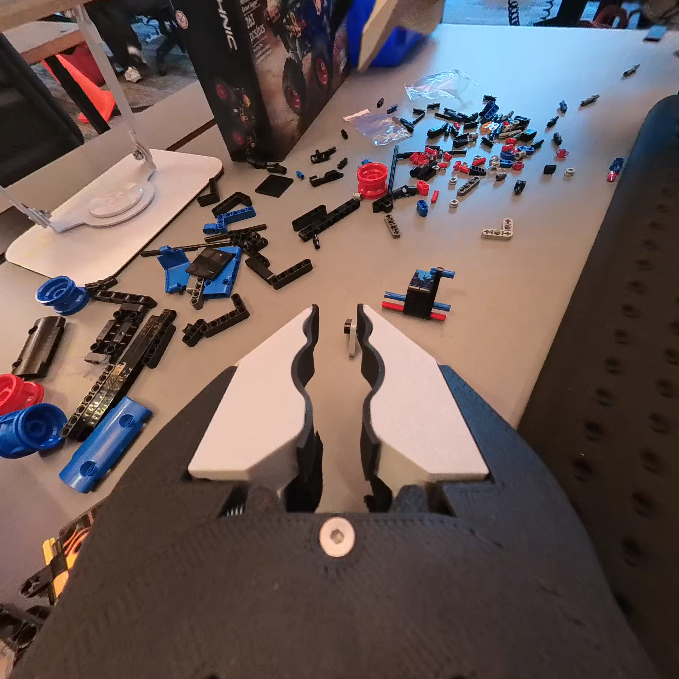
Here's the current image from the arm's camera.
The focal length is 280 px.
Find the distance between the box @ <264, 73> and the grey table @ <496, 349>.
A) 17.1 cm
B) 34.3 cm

B

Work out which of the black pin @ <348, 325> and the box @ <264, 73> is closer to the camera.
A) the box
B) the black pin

B

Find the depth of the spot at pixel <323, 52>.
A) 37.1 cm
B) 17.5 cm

A

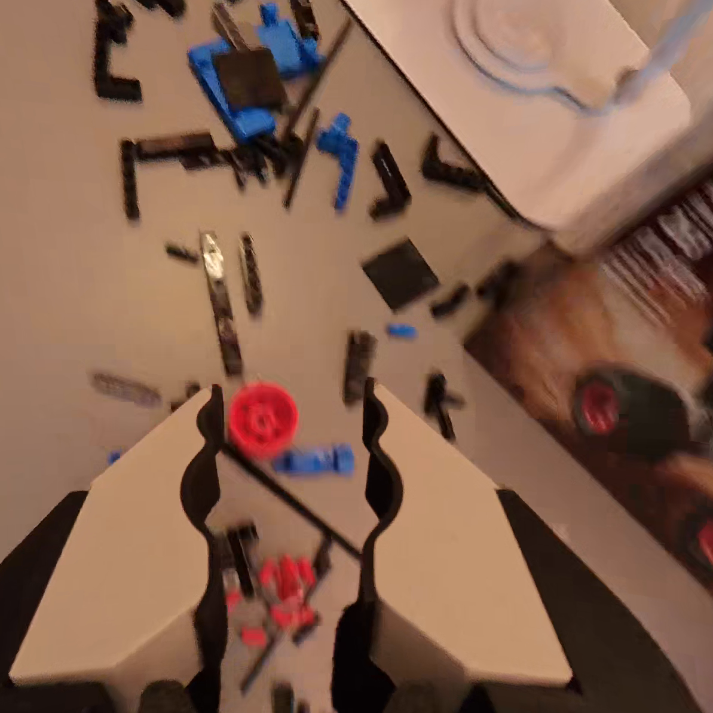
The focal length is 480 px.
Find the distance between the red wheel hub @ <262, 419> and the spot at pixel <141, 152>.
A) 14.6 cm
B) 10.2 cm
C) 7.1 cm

A

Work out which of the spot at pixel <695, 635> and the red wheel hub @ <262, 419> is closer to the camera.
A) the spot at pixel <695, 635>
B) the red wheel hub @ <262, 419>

B

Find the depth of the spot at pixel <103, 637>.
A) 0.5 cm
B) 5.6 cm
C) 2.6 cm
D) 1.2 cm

B

